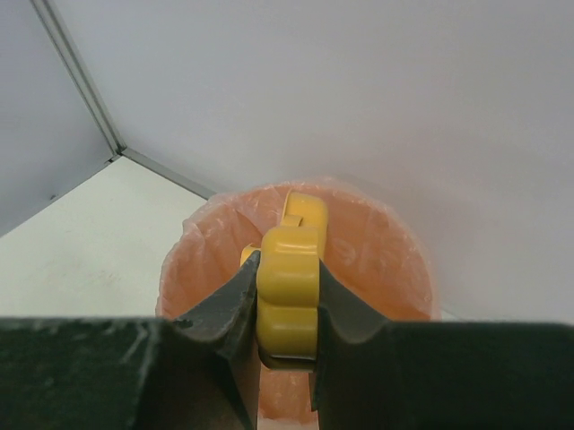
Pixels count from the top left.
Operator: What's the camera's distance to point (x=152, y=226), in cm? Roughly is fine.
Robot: Around 68 cm.
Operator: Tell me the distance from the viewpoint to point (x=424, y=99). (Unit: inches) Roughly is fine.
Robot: Roughly 14 in from the viewpoint.
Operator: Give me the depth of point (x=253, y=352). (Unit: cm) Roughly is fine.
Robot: Somewhere near 11 cm.
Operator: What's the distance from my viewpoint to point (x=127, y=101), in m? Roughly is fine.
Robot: I'd say 0.71 m.
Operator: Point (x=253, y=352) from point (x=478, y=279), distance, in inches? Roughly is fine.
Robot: Roughly 18 in.
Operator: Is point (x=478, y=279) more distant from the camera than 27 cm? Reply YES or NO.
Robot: YES
